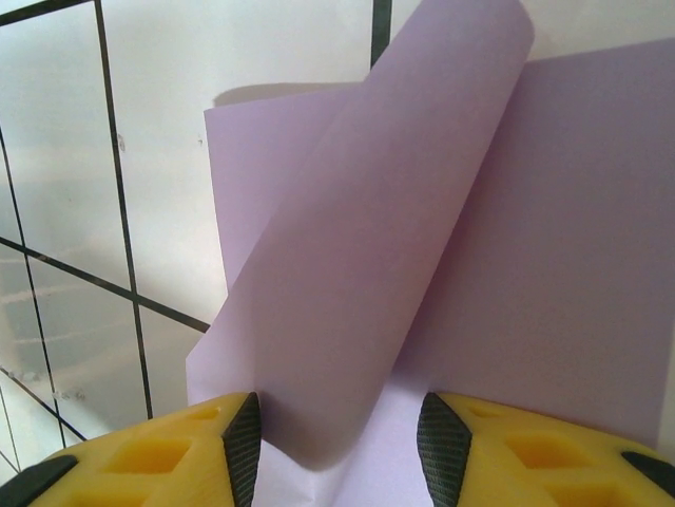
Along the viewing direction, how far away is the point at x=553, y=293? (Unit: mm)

71 millimetres.

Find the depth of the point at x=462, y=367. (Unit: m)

0.084 metres.

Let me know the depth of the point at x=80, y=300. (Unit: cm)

18.3 centimetres.

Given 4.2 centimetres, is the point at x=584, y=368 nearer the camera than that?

Nope.

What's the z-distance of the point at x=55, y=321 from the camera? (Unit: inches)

8.1 inches.

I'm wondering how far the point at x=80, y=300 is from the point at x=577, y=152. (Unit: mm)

196 millimetres.

